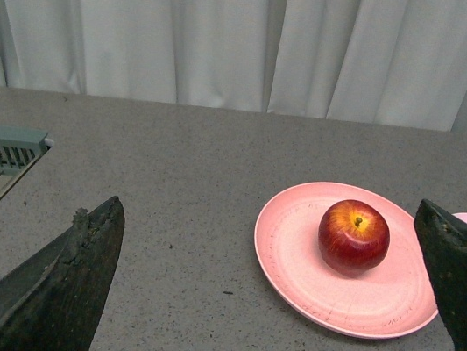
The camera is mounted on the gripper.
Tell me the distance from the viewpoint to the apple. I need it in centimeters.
38.4 centimeters.
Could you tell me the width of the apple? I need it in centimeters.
7.7 centimeters.
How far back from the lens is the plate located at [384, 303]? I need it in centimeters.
38.4 centimeters.
